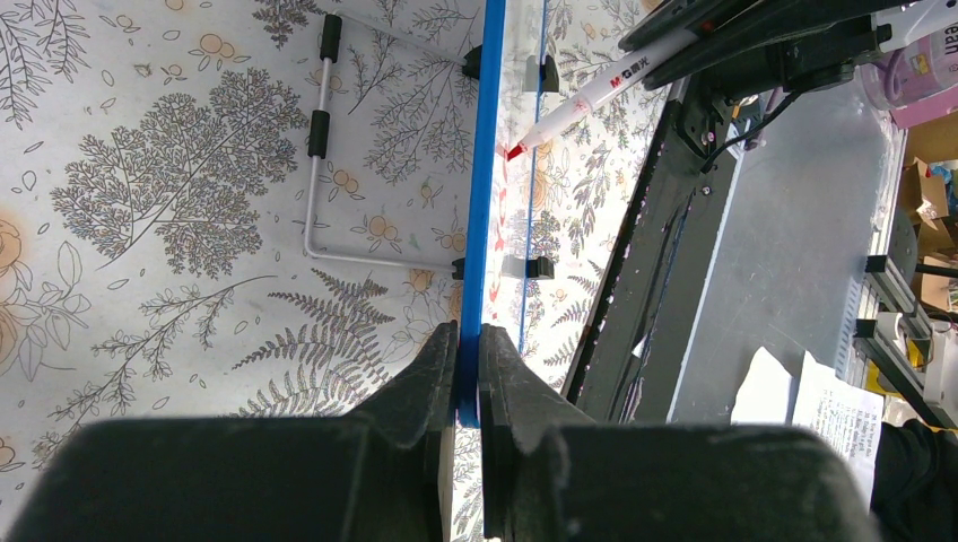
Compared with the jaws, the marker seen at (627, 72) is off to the right.
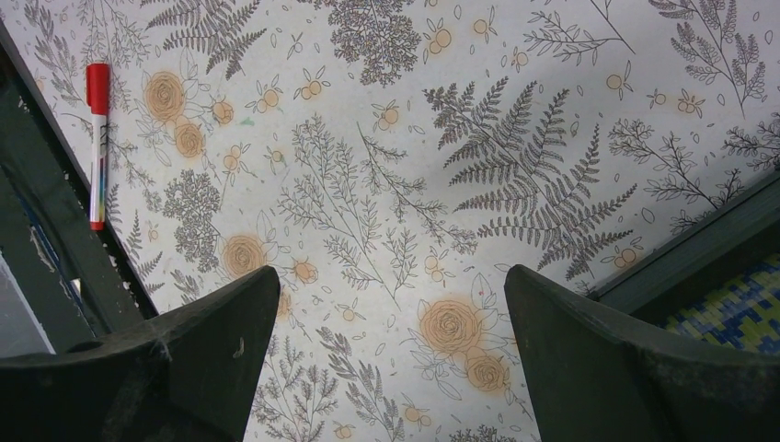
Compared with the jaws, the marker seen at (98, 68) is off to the left.
